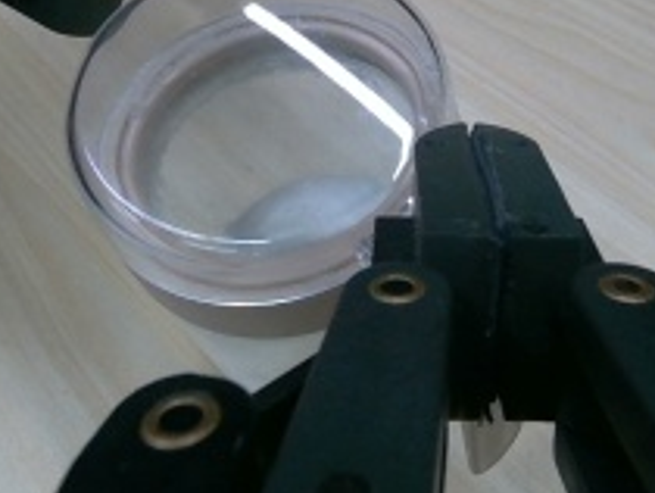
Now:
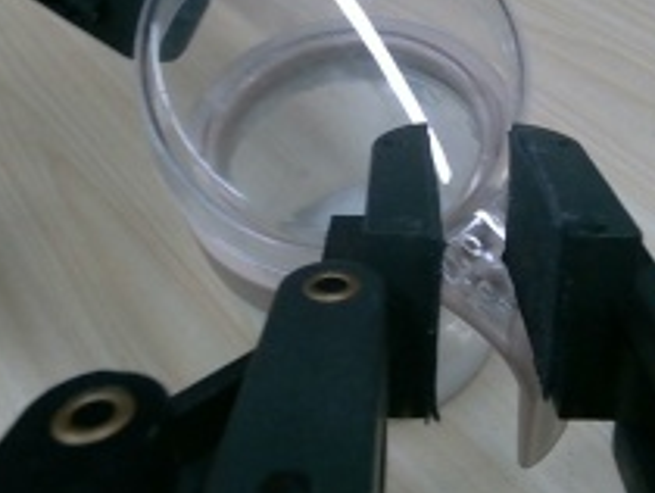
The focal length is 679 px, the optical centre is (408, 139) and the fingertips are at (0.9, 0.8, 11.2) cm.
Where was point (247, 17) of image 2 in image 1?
out of view
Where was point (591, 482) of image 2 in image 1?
[546, 482]
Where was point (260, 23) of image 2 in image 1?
[201, 5]
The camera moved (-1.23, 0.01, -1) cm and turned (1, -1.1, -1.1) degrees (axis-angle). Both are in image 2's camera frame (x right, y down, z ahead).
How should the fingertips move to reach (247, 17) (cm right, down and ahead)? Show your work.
Same point in image 1: out of view, so can't triangulate
Depth by eye ≈ 14.7 cm
Right of the camera = (x - centre x) * depth / focal length = (247 - 408) * 14.7 / 679 = -3.5 cm
Down from the camera = (y - centre y) * depth / focal length = (17 - 139) * 14.7 / 679 = -2.6 cm
From the fingertips = (right, down, depth) - fingertips = (-3.5, -2.6, 14.7) - (0.9, 0.8, 11.2) = (-4.4, -3.4, 3.5) cm
Between the fingers? no
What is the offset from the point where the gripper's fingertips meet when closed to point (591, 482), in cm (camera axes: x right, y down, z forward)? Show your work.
Same point in image 1: (546, 482)
Lens distortion: small
Corrected for the turn = (546, 482) rotated by (-1, 1.1, 1.1) degrees = (554, 501)
Parallax in x = 554 - 591 = -37 px
Pixels from centre = 554 - 408 = 146 px
Depth = (focal length * move right - pixels from centre * move ahead) / parallax = (679 * (-1.23) - 146 * (-1)) / (-37) = (-835.17 - (-146)) / (-37) = -689.17 / (-37) = 18.6 cm
Right of the camera = (x - centre x) * depth / focal length = (591 - 408) * 18.6 / 679 = 5.0 cm
Down from the camera = (y - centre y) * depth / focal length = (482 - 139) * 18.6 / 679 = 9.4 cm
From the fingertips = (right, down, depth) - fingertips = (5.0, 9.4, 18.6) - (0.9, 0.8, 11.2) = (4.1, 8.6, 7.4) cm
Between the fingers? no
